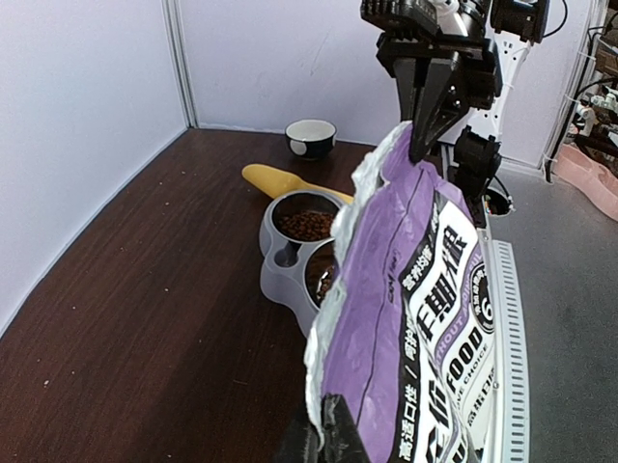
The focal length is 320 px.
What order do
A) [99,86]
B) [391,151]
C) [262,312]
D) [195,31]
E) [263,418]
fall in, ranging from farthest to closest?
[195,31]
[99,86]
[262,312]
[263,418]
[391,151]

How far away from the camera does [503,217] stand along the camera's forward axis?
574mm

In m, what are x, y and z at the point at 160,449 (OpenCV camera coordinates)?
(-0.184, 0.245, 0.299)

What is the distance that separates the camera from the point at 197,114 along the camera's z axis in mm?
894

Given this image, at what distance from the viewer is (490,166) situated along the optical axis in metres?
0.512

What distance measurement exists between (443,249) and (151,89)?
82.1 centimetres

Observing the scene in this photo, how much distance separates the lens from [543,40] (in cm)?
50.3

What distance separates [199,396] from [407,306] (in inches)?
11.93

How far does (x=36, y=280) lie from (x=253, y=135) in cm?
62.3

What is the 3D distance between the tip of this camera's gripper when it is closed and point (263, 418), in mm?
294

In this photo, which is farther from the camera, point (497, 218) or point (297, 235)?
point (497, 218)

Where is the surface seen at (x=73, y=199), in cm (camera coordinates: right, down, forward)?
(-51.9, -9.1, 55.7)

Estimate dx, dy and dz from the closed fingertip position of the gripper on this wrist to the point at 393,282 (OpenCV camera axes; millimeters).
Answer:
(40, -31, 80)

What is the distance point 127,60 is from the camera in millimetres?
604

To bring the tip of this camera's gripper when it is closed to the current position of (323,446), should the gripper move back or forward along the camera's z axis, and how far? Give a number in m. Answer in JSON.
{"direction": "back", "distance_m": 0.024}

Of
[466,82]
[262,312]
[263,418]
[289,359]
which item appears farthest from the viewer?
[262,312]

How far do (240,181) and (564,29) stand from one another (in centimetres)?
80.1

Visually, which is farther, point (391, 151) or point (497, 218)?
point (497, 218)

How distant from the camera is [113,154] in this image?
646mm

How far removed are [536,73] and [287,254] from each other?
68.1 centimetres

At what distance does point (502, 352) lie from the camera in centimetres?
37.9

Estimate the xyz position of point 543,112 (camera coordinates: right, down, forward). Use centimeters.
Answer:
(54.3, -31.2, 61.2)

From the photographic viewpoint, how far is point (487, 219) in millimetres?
566

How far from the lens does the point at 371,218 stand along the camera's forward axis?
0.509 feet

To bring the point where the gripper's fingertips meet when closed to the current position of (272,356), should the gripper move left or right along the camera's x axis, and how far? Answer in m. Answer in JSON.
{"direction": "left", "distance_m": 0.058}

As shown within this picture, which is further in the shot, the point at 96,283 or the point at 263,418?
the point at 96,283

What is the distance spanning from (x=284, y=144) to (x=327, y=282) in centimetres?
45.7
